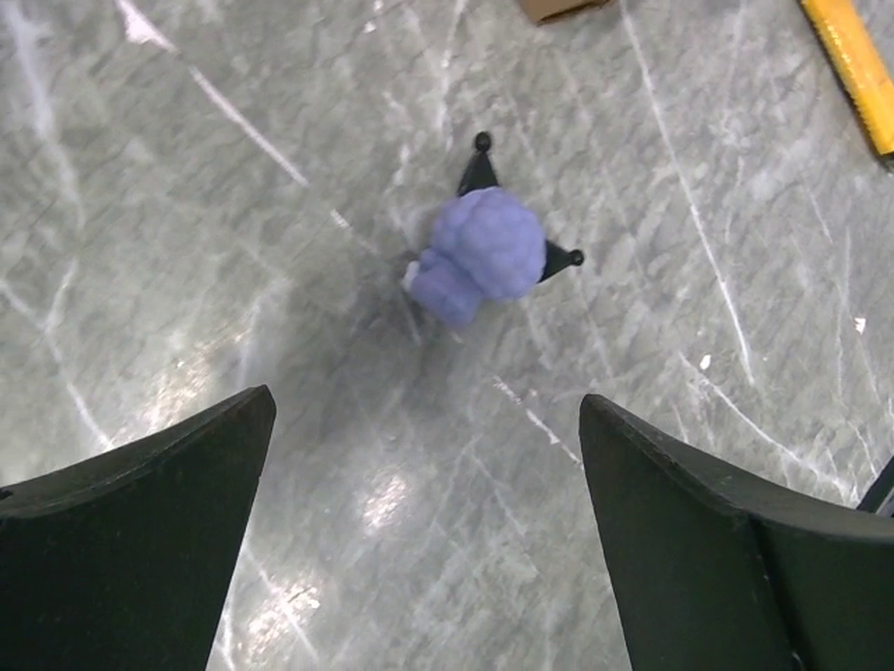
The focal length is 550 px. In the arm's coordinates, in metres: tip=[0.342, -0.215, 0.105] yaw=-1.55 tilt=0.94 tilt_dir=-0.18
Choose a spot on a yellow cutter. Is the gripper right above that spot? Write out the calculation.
Yellow cutter: at (845, 38)
Spot straight below the gripper: (379, 386)
Gap right in the image ~ 0.244 m
Gap up in the image ~ 0.184 m
Image right, in the arm's axes = (cos(yaw), sin(yaw)) = (cos(-1.55), sin(-1.55)) = (0.021, -1.000)
Image up, in the arm's axes = (-sin(yaw), cos(yaw)) = (1.000, 0.021)
Move = gap right * image right + gap up * image up = 0.244 * (0.021, -1.000) + 0.184 * (1.000, 0.021) = (0.189, -0.240) m
Goal = tip + move = (0.342, -0.215) + (0.189, -0.240) = (0.531, -0.455) m
Distance to move = sqrt(0.189**2 + (-0.240)**2) = 0.305 m
Lined up (within 0.02 m)? 0.305 >= 0.02, so no
